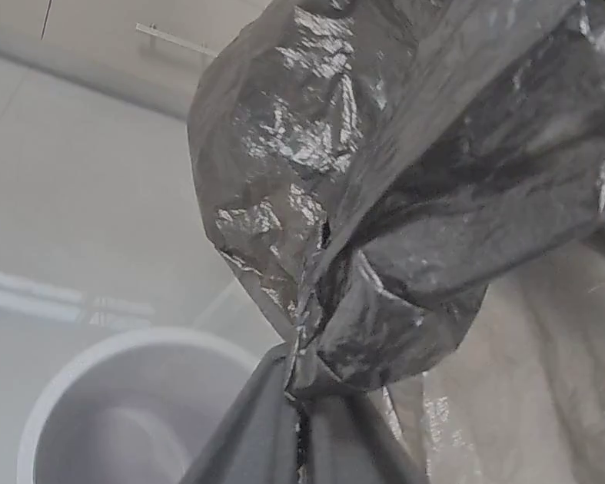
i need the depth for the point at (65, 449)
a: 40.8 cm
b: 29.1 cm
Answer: a
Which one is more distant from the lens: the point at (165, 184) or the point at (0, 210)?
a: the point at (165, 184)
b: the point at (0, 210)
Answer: a
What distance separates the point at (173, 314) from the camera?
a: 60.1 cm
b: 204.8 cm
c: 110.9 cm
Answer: a
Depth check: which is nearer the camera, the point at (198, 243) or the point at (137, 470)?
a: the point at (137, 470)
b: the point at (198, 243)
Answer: a
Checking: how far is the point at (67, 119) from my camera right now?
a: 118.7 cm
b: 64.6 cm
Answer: b
